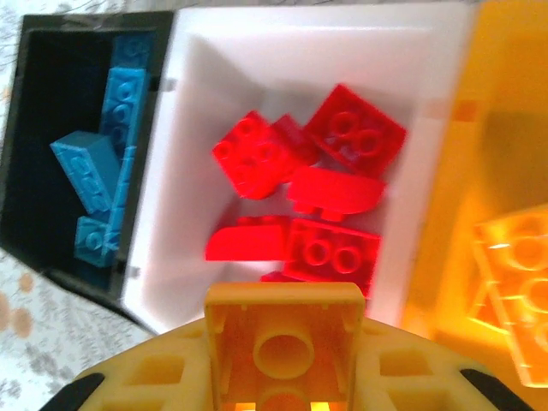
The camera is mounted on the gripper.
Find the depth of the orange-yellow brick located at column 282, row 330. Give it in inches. Roughly 2.6 inches.
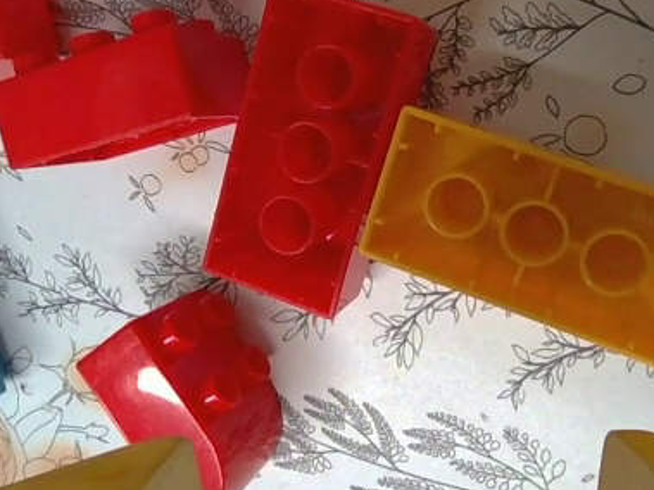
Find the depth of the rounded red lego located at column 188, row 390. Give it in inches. Roughly 6.0 inches.
